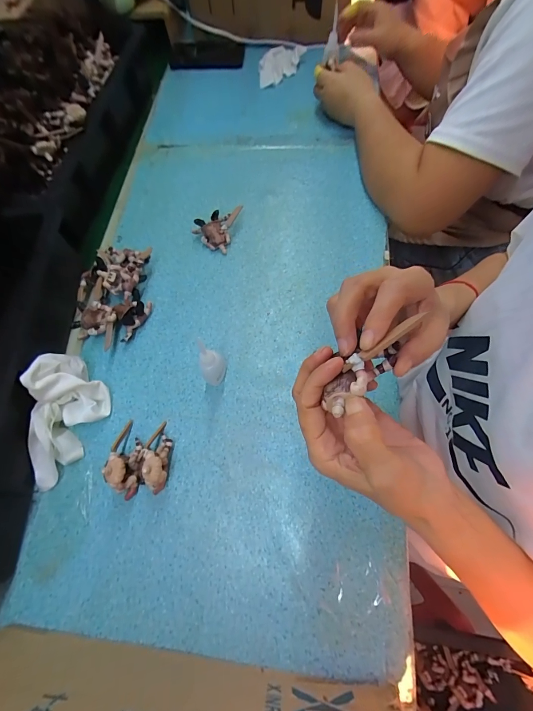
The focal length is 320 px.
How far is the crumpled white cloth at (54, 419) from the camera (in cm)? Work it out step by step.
Endpoints: (39, 355), (55, 485)
True size ≈ 14.8 cm
Apparent size = sqrt((55 - 39)^2 + (485 - 355)^2) = 131 px
Distance = focal length * true size / apparent size = 320 * 14.8 / 131 = 36.2 cm
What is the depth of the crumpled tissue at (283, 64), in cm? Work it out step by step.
Endpoints: (260, 87), (307, 48)
True size ≈ 12.4 cm
Apparent size = sqrt((307 - 260)^2 + (87 - 48)^2) = 61 px
Distance = focal length * true size / apparent size = 320 * 12.4 / 61 = 65.0 cm
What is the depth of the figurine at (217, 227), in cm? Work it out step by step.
Endpoints: (240, 205), (223, 254)
True size ≈ 7.9 cm
Apparent size = sqrt((240 - 223)^2 + (254 - 205)^2) = 52 px
Distance = focal length * true size / apparent size = 320 * 7.9 / 52 = 48.6 cm
